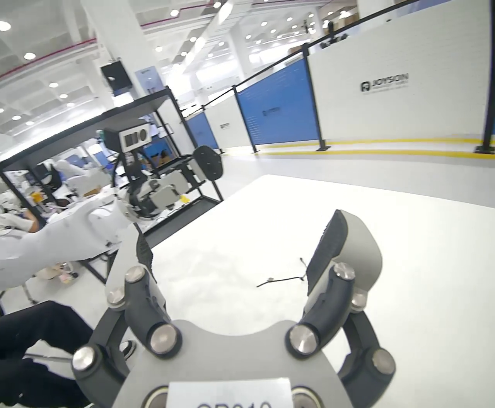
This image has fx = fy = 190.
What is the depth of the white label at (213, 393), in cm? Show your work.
Real span ≈ 3.2 cm
Edge pixels: (168, 393), (291, 393)
Span in pixels = 291 - 168 = 123 px
Depth = focal length * real span / span in pixels = 190 * 3.2 / 123 = 4.9 cm
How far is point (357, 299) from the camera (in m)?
0.076
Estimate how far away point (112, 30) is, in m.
2.411
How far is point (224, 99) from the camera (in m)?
2.408
